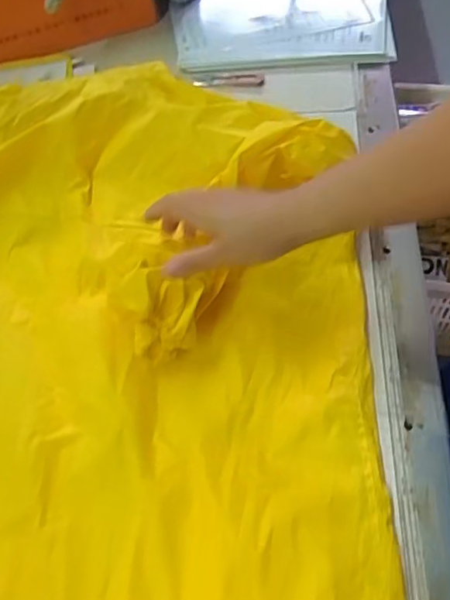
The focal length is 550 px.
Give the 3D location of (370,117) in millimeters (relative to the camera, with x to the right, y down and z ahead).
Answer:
(186, -235, 708)

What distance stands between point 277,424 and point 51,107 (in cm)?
46.4

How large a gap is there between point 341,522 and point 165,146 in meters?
0.44

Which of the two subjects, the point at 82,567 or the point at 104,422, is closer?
the point at 82,567

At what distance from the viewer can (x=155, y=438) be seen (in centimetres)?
48.8

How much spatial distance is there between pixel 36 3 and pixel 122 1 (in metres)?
0.12

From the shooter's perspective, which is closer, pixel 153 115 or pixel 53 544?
pixel 53 544

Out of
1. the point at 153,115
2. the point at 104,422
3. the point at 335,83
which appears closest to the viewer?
the point at 104,422

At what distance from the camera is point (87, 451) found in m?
0.48

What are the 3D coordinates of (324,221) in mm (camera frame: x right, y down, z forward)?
(77, -61, 432)

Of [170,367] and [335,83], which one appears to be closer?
[170,367]

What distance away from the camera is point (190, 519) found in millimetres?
451

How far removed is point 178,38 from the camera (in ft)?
2.66

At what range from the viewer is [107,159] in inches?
25.65

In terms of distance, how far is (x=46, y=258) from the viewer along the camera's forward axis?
591 millimetres

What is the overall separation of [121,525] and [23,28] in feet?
2.24

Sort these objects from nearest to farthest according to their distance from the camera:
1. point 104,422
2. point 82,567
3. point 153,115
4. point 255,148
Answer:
point 82,567, point 104,422, point 255,148, point 153,115

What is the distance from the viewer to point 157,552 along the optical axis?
44.5 centimetres

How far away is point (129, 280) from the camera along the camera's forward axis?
1.568ft

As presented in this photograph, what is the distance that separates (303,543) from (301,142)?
1.191 feet

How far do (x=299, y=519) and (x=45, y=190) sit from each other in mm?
442

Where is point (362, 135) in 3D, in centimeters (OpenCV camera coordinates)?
(17.7, -21.1, 71.0)

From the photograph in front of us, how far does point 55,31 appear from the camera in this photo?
30.92 inches
